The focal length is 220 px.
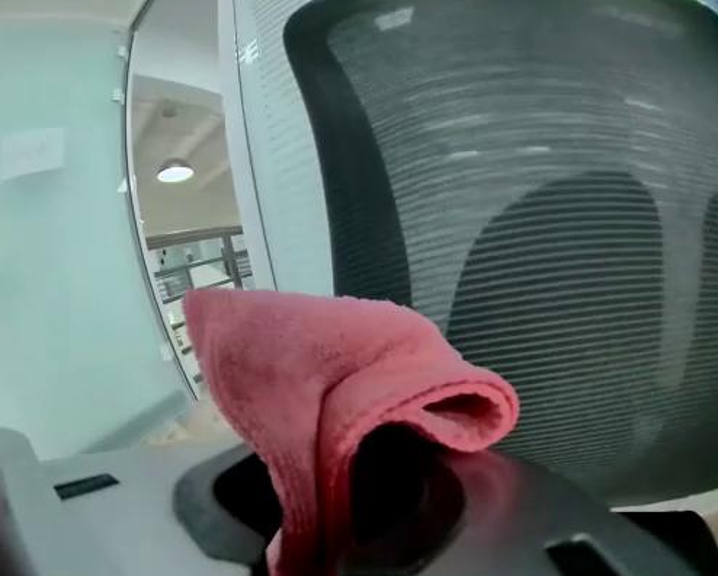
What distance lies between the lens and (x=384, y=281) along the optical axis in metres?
0.135

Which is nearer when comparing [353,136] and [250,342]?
[250,342]

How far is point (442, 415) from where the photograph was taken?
67mm

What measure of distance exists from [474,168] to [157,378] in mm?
1361

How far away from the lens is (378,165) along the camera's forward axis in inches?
5.69

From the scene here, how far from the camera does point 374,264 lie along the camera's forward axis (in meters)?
0.134

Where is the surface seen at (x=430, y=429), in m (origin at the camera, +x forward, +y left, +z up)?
(0.063, -0.025, -0.045)

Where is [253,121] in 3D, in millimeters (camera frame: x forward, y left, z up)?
(316, 175, 302)

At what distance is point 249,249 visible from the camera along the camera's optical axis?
0.379 metres

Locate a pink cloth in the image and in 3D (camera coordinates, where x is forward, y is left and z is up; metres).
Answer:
(340, 392), at (0.068, 0.005, -0.034)

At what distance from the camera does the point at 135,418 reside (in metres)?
0.616

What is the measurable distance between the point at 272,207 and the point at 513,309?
14.30 inches

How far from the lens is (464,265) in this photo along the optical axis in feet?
0.396

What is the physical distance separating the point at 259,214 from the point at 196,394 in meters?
1.246

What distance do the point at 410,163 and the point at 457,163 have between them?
0.030m

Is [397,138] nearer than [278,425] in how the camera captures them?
No

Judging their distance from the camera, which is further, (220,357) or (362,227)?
(362,227)

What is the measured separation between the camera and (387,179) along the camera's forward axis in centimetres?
14.3
